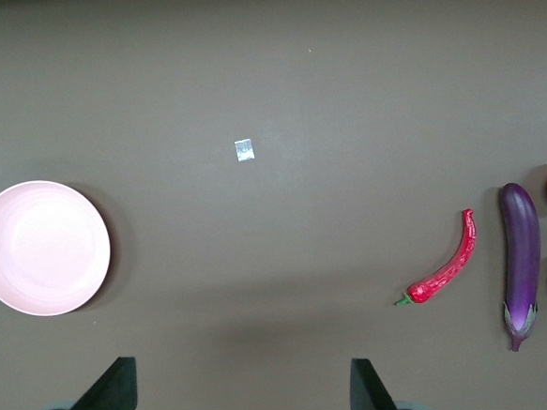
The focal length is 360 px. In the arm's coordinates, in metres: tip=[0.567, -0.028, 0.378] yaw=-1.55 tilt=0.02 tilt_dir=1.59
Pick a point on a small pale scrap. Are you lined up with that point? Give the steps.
Small pale scrap: at (245, 149)
Going straight down, the gripper lands at: (265, 248)
Gap right in the image: about -0.027 m
Gap up in the image: about 0.147 m
Image right, in the arm's axes = (cos(yaw), sin(yaw)) = (cos(-1.55), sin(-1.55)) = (0.021, -1.000)
Image up, in the arm's axes = (-sin(yaw), cos(yaw)) = (1.000, 0.021)
Move = gap right * image right + gap up * image up = -0.027 * (0.021, -1.000) + 0.147 * (1.000, 0.021) = (0.146, 0.030) m
Target = tip + move = (0.567, -0.028) + (0.146, 0.030) = (0.713, 0.002) m
Length of the move = sqrt(0.146^2 + 0.030^2) = 0.149 m
Lined up (within 0.02 m)? 0.149 >= 0.02, so no
